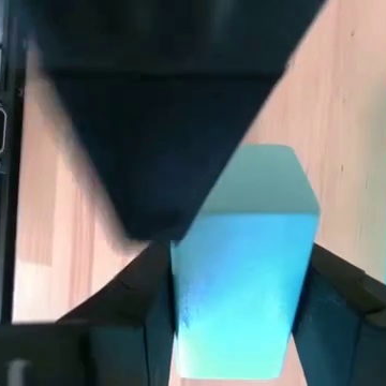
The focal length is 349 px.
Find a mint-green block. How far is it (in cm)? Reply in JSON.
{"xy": [240, 257], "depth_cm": 7.5}
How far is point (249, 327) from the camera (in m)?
0.087
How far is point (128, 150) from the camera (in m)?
0.055
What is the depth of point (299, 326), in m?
0.082
